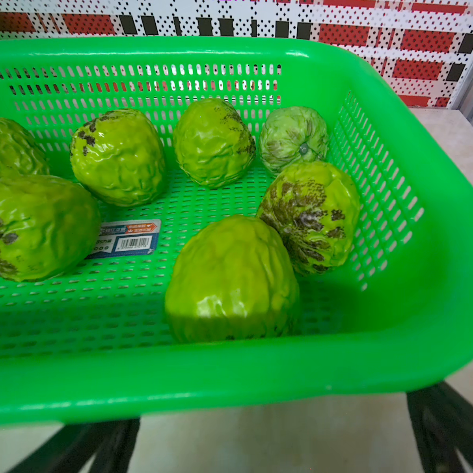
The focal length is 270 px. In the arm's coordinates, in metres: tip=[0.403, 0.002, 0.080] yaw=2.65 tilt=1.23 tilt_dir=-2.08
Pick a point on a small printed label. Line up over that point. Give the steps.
Small printed label: at (129, 240)
Going straight down, the gripper lands at: (266, 425)
Gap right in the image: about -0.112 m
Gap up in the image: about 0.114 m
Image right, in the arm's axes = (cos(yaw), sin(yaw)) = (cos(2.65), sin(2.65)) = (-0.882, 0.472)
Image up, in the arm's axes = (-sin(yaw), cos(yaw)) = (-0.472, -0.882)
Move = gap right * image right + gap up * image up = -0.112 * (-0.882, 0.472) + 0.114 * (-0.472, -0.882) = (0.045, -0.153) m
Goal = tip + move = (0.403, 0.002) + (0.045, -0.153) = (0.448, -0.151) m
Distance to move = sqrt(0.045^2 + (-0.153)^2) = 0.159 m
Already lined up (within 0.02 m)? 0.159 >= 0.02, so no
